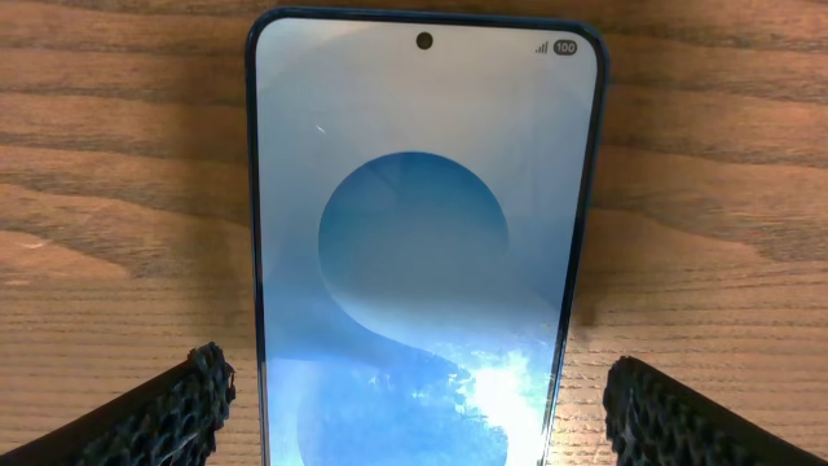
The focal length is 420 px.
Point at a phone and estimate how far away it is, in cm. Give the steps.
Position in the image: (423, 111)
Edge pixels: (254, 236), (581, 236)
Apparent size = 581 - 254 = 327 px
Real size: about 7.5 cm
Depth = focal length * real size / apparent size = 420 * 7.5 / 327 = 9.6 cm
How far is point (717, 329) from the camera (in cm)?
10.6
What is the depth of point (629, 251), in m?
0.103
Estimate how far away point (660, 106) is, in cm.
9.4
